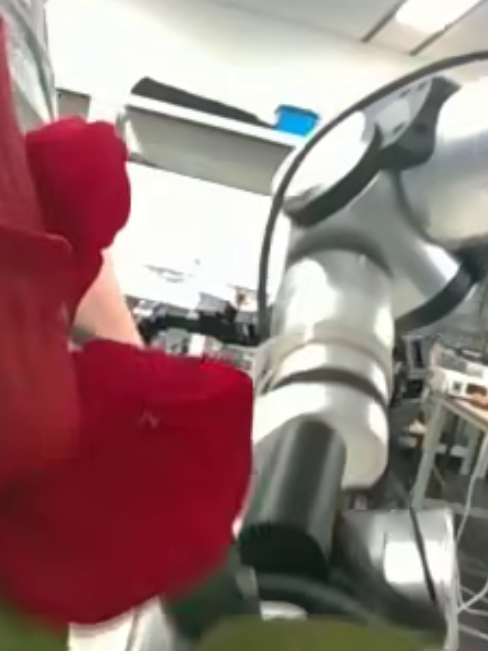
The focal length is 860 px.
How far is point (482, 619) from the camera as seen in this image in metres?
3.078

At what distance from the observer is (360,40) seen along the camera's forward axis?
5380mm

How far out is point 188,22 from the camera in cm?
526.8

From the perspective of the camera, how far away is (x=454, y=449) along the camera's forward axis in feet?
14.809

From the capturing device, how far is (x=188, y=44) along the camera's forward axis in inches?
207.48

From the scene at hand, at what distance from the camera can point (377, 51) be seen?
5.386m

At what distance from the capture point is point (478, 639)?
9.536 feet
